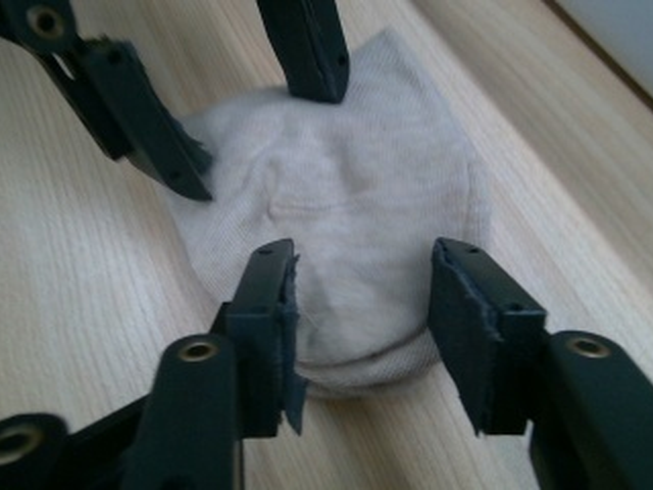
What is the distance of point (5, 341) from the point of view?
11.8 cm

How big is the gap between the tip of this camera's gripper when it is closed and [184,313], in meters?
0.050

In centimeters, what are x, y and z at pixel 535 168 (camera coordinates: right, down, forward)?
(6.6, -2.4, 14.0)

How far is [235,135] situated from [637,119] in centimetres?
13.3

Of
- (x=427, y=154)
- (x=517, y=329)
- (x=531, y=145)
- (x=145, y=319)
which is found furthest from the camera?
(x=531, y=145)

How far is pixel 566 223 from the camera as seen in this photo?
13.2cm

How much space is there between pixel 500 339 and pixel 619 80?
0.137m

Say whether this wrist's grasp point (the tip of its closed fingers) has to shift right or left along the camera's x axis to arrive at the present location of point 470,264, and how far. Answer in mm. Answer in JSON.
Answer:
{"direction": "right", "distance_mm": 17}

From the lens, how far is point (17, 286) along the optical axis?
124mm

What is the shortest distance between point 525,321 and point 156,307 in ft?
0.314

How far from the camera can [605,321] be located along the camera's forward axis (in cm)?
12.1

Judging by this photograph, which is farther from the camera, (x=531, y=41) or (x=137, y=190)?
(x=531, y=41)

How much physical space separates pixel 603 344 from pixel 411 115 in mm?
61

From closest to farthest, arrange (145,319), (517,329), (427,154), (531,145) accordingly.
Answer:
(517,329)
(427,154)
(145,319)
(531,145)

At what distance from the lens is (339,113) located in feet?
0.341

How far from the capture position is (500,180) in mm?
138

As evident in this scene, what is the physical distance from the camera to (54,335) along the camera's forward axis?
11.9cm

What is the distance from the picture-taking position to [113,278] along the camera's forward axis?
4.93 inches

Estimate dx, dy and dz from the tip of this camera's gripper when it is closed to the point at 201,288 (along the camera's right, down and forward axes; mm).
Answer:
(-44, 6, 12)

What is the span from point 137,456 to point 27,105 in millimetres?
150

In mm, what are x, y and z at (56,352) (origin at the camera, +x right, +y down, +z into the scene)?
(-72, 29, 117)

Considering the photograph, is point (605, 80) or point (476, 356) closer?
point (476, 356)

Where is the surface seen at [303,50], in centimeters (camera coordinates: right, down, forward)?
(-0.6, -5.1, 11.7)

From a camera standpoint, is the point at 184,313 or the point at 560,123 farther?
the point at 560,123

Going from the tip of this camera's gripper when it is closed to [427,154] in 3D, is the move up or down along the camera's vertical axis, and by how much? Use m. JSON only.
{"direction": "up", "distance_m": 0.026}

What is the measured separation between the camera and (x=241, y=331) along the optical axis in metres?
0.064

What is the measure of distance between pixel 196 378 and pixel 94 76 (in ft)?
0.217
